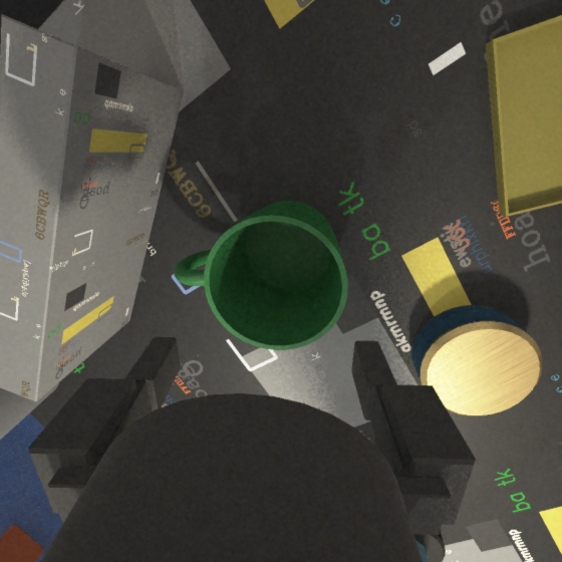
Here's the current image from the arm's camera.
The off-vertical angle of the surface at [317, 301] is 3°.
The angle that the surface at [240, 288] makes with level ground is 87°.
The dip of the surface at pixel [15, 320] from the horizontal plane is 0°.
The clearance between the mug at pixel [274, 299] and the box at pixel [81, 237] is 1.7in.
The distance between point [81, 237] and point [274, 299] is 5.3in.
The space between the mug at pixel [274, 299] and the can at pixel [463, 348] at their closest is 3.4in.
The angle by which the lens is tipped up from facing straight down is 23°.
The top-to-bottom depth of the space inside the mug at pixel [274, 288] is 3.2in.
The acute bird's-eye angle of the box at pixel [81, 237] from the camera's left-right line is 69°.
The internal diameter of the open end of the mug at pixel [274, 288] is 3.0in.
